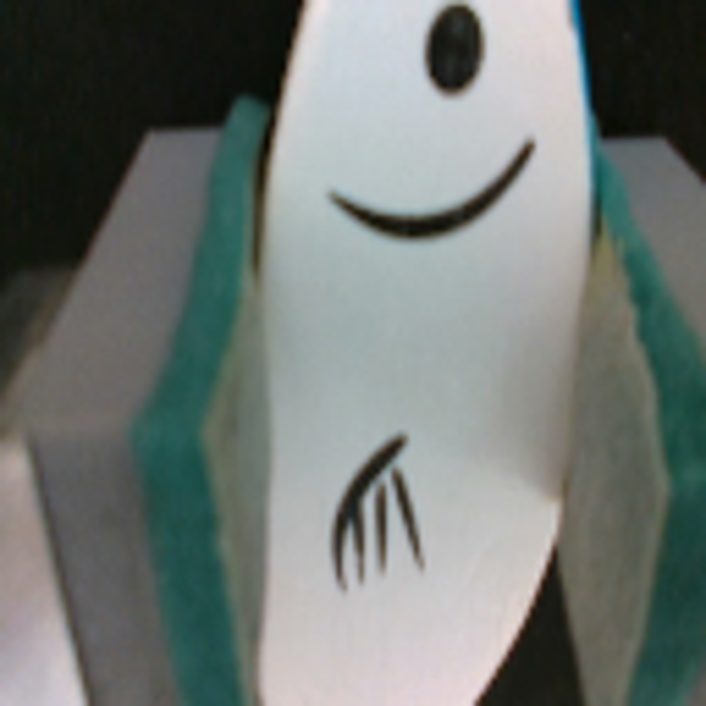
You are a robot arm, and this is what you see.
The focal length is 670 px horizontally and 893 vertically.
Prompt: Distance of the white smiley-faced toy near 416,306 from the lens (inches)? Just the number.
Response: 2.7

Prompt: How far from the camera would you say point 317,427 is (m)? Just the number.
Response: 0.072

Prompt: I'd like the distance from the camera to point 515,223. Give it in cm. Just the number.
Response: 6.8

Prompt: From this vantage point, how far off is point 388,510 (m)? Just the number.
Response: 0.075

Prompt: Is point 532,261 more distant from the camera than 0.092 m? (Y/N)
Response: N

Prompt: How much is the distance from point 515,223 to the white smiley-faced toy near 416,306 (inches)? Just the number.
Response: 0.5

